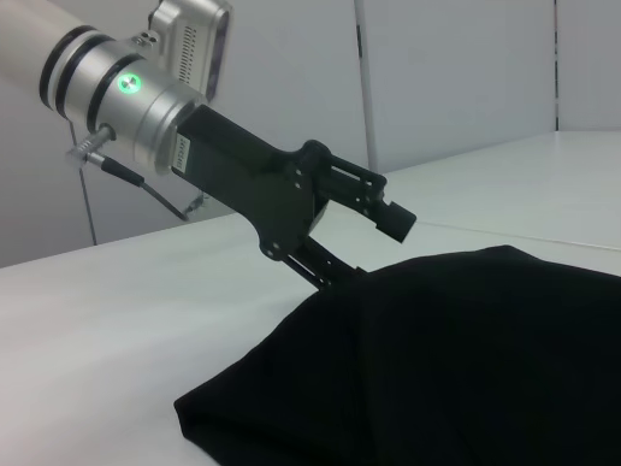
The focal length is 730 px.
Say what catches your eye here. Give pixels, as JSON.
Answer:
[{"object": "cloth", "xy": [488, 384]}]

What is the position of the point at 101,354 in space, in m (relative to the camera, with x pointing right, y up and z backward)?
(-0.137, -0.080, -0.486)

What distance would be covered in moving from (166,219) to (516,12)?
2.124 feet

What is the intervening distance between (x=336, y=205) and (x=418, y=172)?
0.208m

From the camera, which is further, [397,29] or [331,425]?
[397,29]

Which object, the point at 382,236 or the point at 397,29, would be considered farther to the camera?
the point at 397,29

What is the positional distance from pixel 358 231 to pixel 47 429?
40.8 cm

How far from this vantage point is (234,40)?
0.962m

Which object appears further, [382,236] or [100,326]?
[382,236]

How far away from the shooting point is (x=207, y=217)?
3.334ft

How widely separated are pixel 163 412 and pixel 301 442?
0.311ft

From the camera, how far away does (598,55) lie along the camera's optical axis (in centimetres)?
116.8

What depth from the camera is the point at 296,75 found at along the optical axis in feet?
3.323

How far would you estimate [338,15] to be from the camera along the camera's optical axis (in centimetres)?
102.5

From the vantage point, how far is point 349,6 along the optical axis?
1.030 metres

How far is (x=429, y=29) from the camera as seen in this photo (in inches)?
43.33

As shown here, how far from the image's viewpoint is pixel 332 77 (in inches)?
40.93

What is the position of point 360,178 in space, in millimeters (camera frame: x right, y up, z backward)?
(28, 31, -413)
